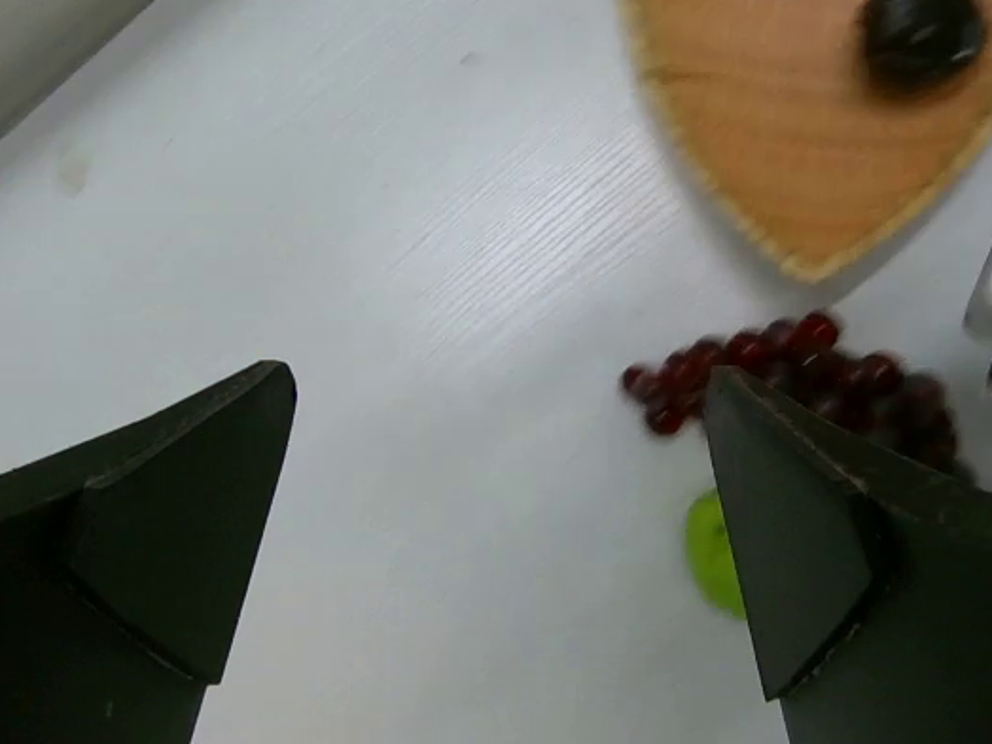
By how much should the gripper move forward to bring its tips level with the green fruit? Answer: Approx. 44 millimetres
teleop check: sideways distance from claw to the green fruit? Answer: Right 93 millimetres
